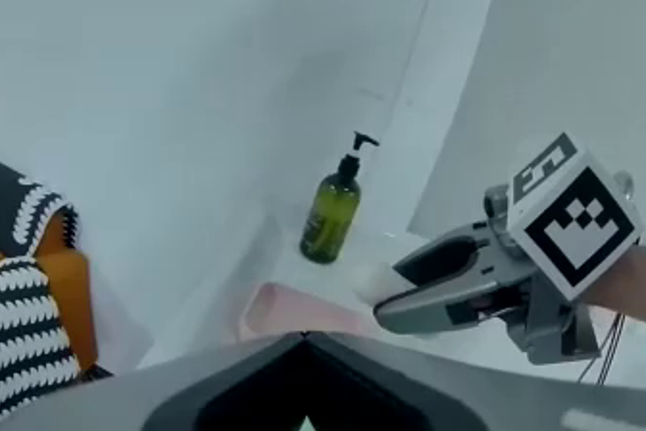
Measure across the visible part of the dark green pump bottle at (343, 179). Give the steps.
True size ≈ 18.0 cm
Edge pixels: (316, 260), (359, 134)
Apparent size = √((359 − 316)² + (260 − 134)²) = 133 px
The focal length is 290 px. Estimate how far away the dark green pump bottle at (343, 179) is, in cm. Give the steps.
Distance = focal length × true size / apparent size = 290 × 18.0 / 133 = 39.2 cm
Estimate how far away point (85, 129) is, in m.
0.484
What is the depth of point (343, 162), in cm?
37.3
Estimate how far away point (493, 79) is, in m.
0.522
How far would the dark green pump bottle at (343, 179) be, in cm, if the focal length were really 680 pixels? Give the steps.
Distance = focal length × true size / apparent size = 680 × 18.0 / 133 = 92.0 cm
